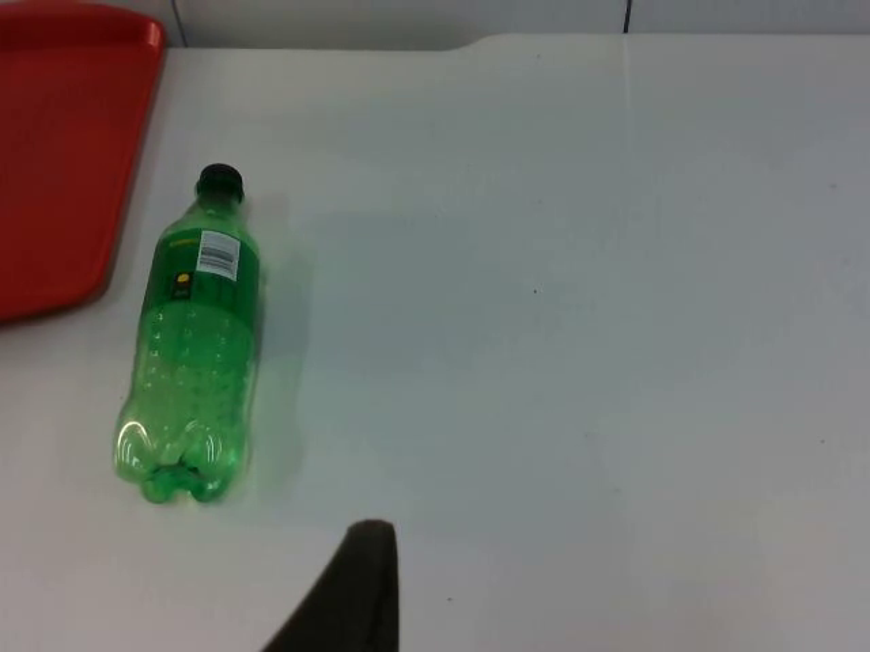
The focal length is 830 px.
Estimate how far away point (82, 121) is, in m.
0.67
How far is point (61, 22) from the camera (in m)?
0.73
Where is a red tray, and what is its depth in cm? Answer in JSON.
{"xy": [79, 64], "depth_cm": 72.3}
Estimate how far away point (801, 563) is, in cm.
40.8
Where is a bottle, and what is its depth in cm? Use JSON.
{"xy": [182, 421], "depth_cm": 42.2}
